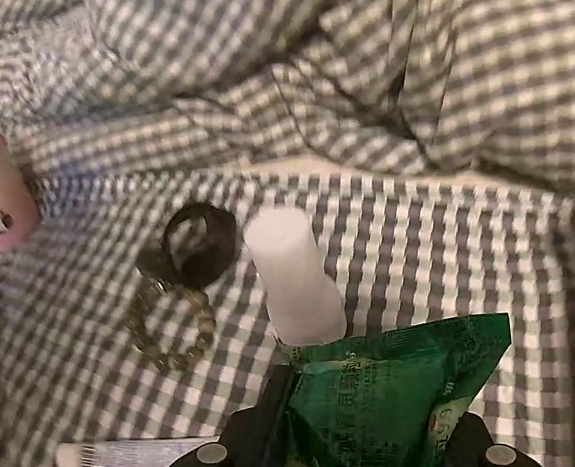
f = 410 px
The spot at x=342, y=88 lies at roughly 34cm from the camera.
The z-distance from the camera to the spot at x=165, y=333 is 27cm.
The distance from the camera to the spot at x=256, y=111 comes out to 37cm.
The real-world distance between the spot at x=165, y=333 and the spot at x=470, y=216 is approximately 24cm.
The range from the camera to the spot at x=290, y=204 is 34cm.
